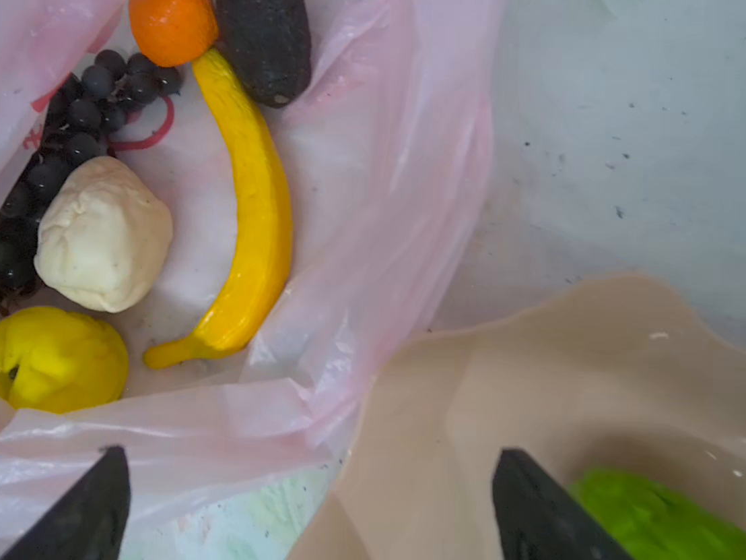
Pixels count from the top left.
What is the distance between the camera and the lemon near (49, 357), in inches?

8.4 in

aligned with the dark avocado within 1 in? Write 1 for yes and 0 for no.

0

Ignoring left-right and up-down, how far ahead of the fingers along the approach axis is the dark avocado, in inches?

8.1 in

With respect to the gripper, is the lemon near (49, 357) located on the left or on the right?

Left

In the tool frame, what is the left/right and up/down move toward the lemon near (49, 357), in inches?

Left 4.8 in and down 2.5 in

